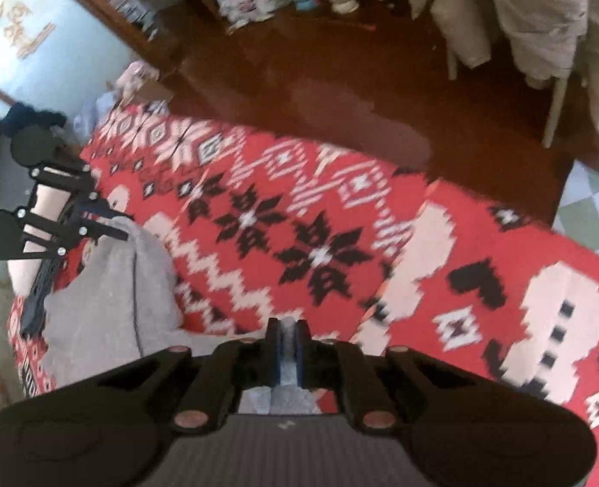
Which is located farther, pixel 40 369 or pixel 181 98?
pixel 181 98

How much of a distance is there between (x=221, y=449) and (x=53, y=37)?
74.99 inches

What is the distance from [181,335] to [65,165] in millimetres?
186

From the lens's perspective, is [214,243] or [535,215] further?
[535,215]

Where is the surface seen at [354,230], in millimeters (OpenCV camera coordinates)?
(41, -10, 233)

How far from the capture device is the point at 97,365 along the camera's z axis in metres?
0.247

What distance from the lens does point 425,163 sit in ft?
2.547

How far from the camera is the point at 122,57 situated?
4.462 feet

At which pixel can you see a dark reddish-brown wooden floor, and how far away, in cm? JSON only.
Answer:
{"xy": [341, 85], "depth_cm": 99.8}

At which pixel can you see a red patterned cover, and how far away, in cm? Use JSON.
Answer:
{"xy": [448, 240], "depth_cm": 20.0}

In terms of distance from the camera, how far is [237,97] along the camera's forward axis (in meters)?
1.234

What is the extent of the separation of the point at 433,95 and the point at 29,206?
38.52 inches

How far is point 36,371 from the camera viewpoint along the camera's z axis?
364 mm

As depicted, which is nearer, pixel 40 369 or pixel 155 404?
pixel 155 404

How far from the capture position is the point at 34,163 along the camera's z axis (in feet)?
0.671

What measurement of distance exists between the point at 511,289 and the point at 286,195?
19.2 cm

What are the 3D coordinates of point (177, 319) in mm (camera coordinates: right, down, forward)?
(-108, 67, 262)

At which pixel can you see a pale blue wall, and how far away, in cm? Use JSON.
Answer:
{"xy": [40, 77], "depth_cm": 105.9}

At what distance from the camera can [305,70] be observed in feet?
3.637

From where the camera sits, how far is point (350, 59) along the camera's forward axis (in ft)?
3.366
